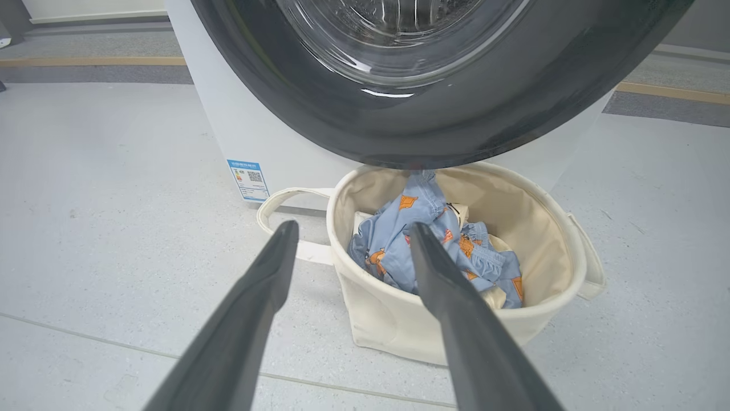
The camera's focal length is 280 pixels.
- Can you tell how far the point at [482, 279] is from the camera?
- About 32.8 cm.
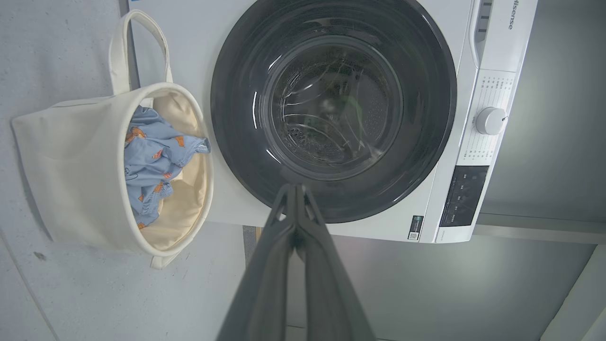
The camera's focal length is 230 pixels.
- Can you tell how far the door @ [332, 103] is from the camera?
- About 51.3 cm.
